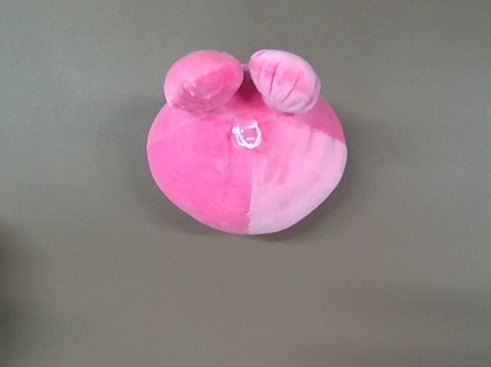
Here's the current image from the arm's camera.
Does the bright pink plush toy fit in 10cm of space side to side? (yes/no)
no
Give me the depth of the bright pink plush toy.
Somewhere near 38.7cm.
